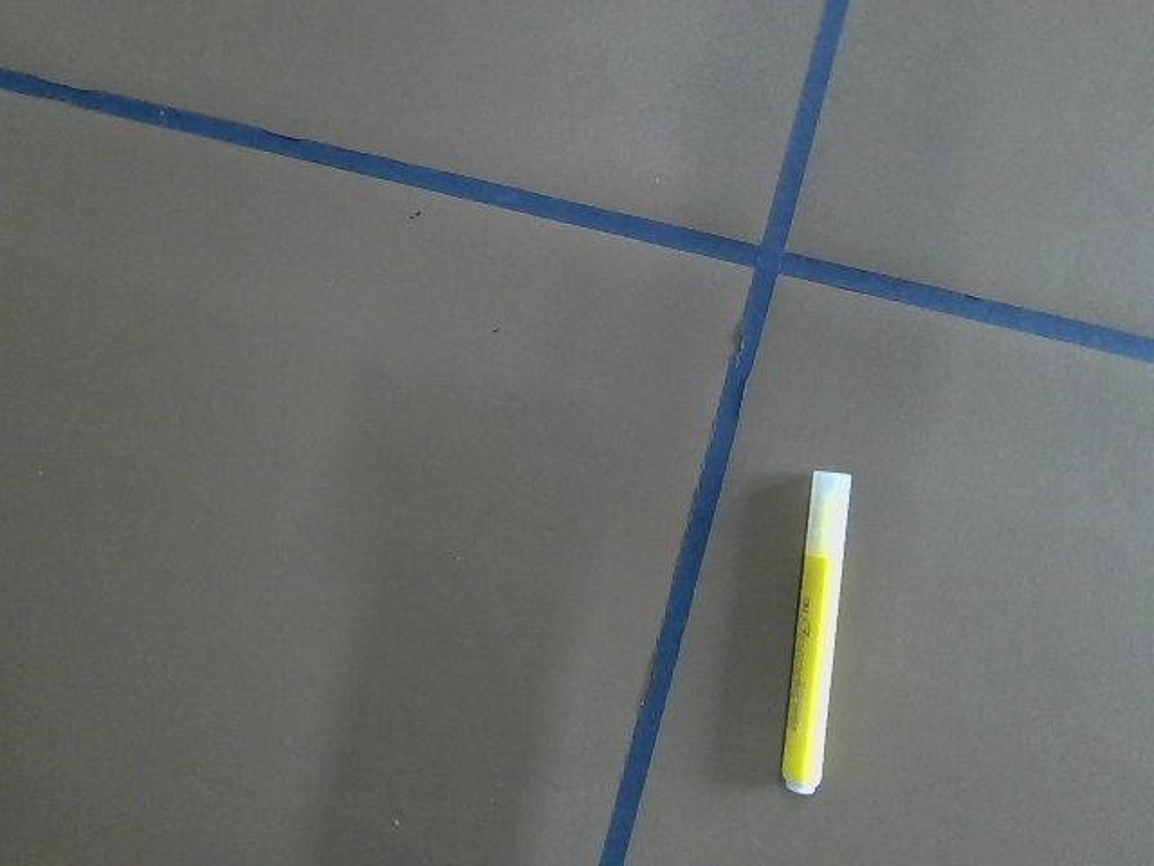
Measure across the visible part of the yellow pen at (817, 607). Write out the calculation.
True size ≈ 13.3 cm
Edges: (799, 792), (831, 473)
Size in the image = √((831 - 799)² + (792 - 473)²) = 321 px
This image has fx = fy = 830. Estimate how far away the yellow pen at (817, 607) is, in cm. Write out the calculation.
Depth = focal length · true size / size in the image = 830 · 13.3 / 321 = 34.4 cm
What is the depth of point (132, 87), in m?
0.396
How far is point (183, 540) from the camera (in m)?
0.381
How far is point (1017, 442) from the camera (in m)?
0.358
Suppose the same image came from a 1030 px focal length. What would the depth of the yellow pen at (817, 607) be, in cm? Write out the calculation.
Depth = focal length · true size / size in the image = 1030 · 13.3 / 321 = 42.7 cm
